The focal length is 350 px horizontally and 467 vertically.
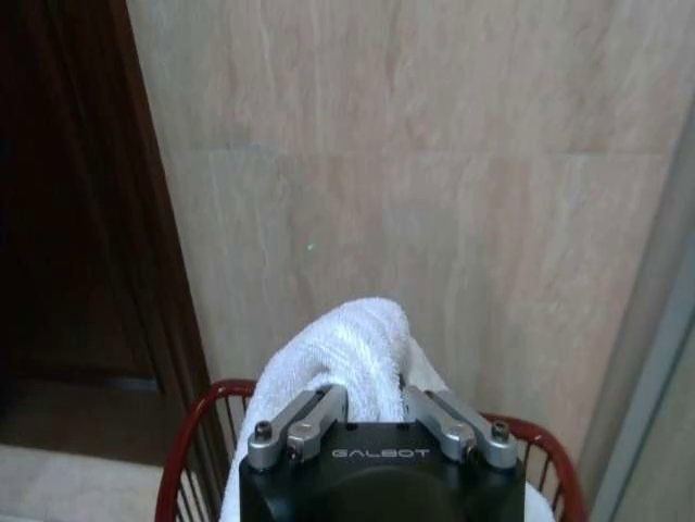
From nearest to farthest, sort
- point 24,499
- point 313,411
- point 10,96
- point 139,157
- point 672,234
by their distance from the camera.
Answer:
point 313,411
point 672,234
point 139,157
point 10,96
point 24,499

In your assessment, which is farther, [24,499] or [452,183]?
[24,499]

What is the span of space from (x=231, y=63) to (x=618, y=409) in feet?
1.457

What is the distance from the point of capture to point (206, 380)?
0.467 metres

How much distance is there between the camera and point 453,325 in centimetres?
38.2

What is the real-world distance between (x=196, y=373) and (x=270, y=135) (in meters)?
0.259

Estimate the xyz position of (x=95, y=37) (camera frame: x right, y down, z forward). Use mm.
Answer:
(-232, -154, 316)

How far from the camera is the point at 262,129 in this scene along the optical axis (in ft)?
1.110

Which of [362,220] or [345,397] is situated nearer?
[345,397]

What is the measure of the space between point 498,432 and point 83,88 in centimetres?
56.0

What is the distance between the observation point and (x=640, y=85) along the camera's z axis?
0.277 meters

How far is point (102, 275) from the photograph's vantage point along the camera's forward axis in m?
0.571

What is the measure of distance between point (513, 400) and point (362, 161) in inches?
10.42

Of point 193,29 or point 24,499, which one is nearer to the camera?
point 193,29

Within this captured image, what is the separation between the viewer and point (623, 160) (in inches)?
11.70

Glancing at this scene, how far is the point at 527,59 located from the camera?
283 mm

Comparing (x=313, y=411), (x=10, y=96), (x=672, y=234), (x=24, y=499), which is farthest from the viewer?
(x=24, y=499)

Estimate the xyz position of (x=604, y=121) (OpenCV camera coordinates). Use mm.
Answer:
(205, -89, 290)

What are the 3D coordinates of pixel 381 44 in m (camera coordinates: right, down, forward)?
(0.024, -0.140, 0.296)

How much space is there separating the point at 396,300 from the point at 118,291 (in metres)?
0.474

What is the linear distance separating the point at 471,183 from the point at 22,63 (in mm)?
571

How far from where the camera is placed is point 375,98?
1.023 feet

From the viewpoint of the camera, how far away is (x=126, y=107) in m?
0.336
